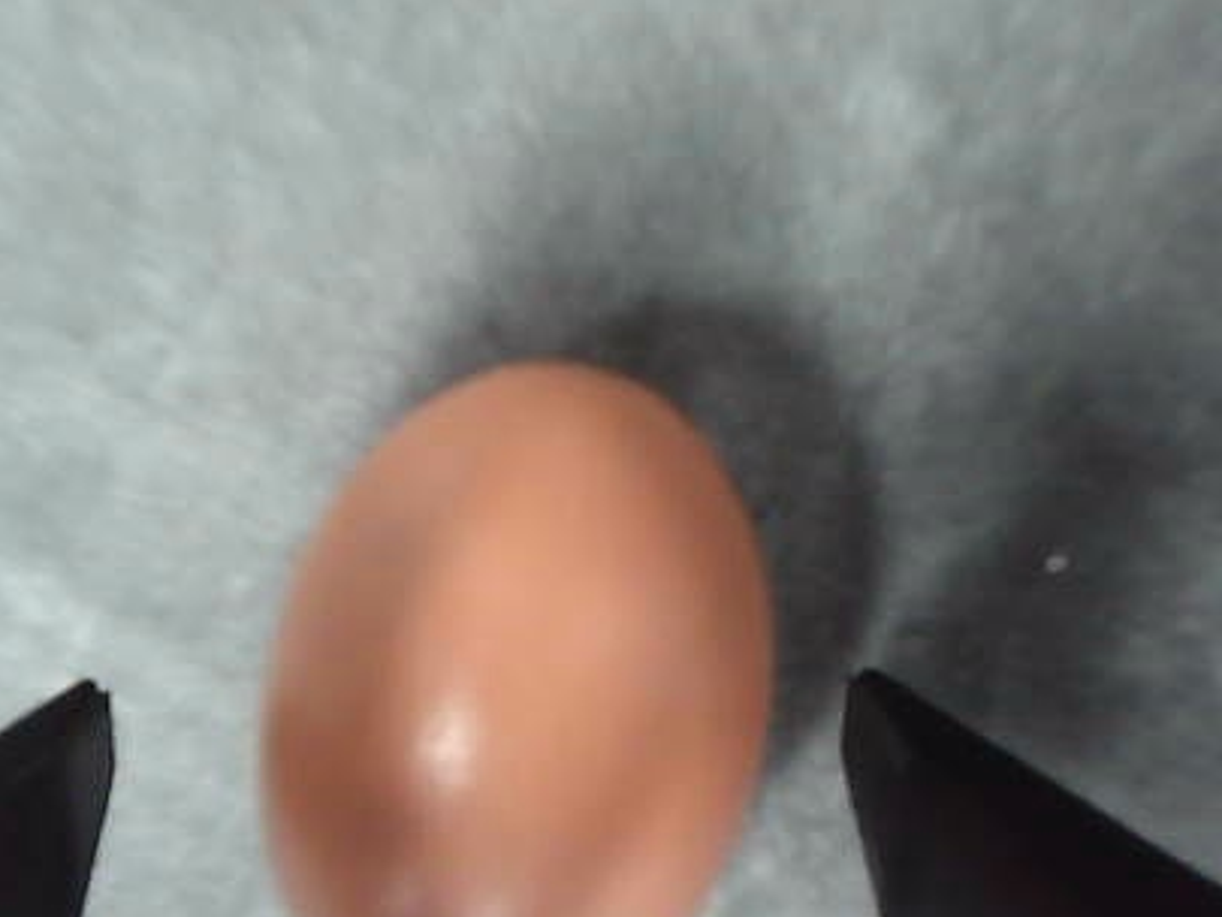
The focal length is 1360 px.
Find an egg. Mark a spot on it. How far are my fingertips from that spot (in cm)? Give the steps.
Where the fingertips would meet: pixel (487, 720), depth ≈ 12.3 cm
Egg: pixel (523, 683), depth ≈ 10.3 cm
Ahead = object depth - fingertip depth = 10.3 - 12.3 = -2.0 cm
Right of the fingertips ≈ 0.3 cm
Down from the fingertips ≈ -0.8 cm
Distance = √(ahead² + right² + down²) = √((-2.0)² + 0.3² + (-0.8)²) = 2.2 cm
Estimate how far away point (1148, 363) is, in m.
0.124
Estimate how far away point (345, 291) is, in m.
0.146
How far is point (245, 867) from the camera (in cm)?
15.0
